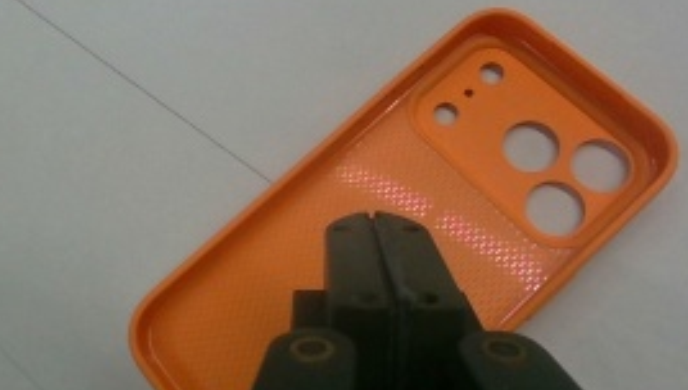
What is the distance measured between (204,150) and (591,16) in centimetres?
13.5

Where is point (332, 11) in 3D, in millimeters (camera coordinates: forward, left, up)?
(199, 4, 64)

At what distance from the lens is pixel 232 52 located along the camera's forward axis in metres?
0.20

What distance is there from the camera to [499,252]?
16.2cm

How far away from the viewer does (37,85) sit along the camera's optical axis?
19.7 cm

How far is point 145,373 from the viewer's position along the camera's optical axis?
15.1 centimetres

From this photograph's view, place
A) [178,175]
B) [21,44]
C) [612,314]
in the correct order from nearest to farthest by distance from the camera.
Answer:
1. [612,314]
2. [178,175]
3. [21,44]

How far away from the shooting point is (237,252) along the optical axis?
0.17 metres

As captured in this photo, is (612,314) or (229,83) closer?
(612,314)

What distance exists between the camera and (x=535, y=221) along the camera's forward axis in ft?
0.55

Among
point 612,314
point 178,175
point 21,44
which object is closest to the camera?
point 612,314

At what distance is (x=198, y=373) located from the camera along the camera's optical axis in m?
0.16

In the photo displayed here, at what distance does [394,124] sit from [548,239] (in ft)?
0.19

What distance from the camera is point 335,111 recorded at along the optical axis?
185 millimetres

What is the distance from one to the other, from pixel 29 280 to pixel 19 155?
0.04 metres

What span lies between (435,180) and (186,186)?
0.258 ft

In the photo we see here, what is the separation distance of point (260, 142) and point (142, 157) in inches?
1.57

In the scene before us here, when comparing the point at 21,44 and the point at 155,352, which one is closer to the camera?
the point at 155,352

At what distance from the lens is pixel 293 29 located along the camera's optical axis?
0.20 meters

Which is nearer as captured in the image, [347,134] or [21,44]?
[347,134]

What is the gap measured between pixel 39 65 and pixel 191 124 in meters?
0.07

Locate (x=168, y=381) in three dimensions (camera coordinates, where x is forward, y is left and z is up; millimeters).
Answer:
(154, 50, -53)

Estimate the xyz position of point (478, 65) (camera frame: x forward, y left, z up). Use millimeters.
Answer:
(182, -42, 41)
